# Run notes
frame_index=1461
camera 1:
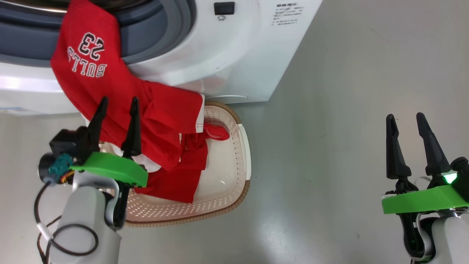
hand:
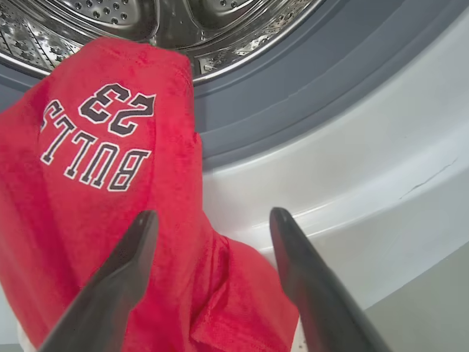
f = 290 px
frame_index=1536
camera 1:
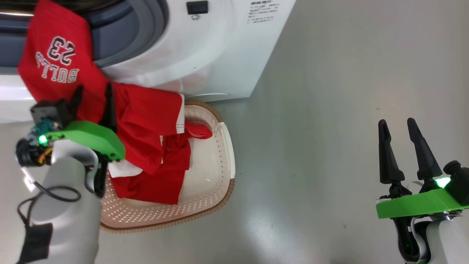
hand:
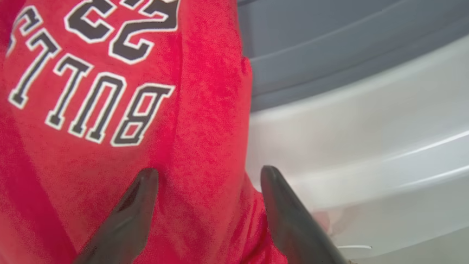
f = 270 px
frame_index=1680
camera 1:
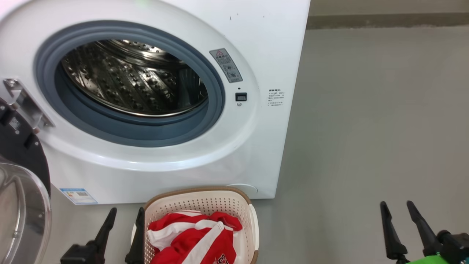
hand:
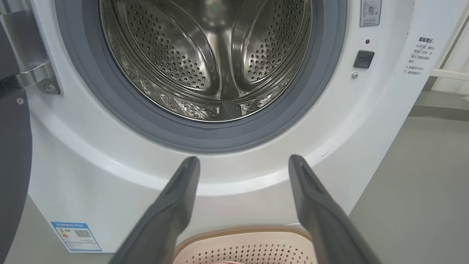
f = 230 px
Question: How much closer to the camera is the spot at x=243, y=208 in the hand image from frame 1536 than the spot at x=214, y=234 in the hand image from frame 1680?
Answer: 12.6 inches

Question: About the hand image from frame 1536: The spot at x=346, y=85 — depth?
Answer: 4.4 inches

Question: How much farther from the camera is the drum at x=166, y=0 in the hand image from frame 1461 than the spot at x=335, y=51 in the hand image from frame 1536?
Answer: 10.5 inches

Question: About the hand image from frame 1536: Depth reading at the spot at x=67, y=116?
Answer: 3.3 inches

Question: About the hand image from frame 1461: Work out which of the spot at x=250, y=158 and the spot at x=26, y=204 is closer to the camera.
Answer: The spot at x=26, y=204

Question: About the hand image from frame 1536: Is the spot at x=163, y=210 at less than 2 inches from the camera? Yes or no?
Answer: No

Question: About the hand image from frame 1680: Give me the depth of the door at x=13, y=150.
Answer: 10.0 inches

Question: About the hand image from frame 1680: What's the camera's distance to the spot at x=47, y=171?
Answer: 14.2 inches

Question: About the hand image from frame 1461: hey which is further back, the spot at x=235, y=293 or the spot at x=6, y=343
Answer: The spot at x=6, y=343

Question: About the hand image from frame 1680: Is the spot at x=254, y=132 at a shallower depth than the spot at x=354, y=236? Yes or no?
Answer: No

